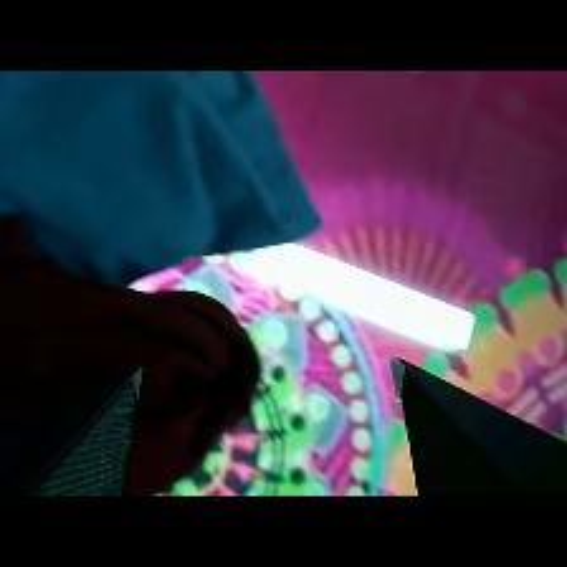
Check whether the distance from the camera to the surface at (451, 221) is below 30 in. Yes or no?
Yes.
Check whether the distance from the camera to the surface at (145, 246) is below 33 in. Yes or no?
Yes.
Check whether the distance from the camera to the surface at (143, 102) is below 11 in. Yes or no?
No.
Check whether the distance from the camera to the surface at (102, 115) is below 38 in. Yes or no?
Yes.
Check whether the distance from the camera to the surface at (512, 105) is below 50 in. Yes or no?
Yes.
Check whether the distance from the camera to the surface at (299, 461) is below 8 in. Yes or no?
No.
